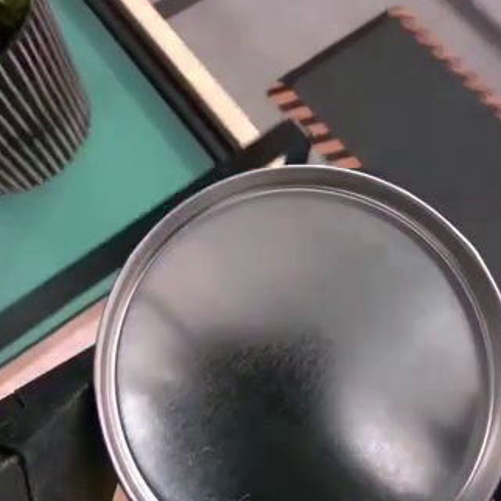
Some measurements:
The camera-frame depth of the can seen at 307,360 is 0.08 metres.
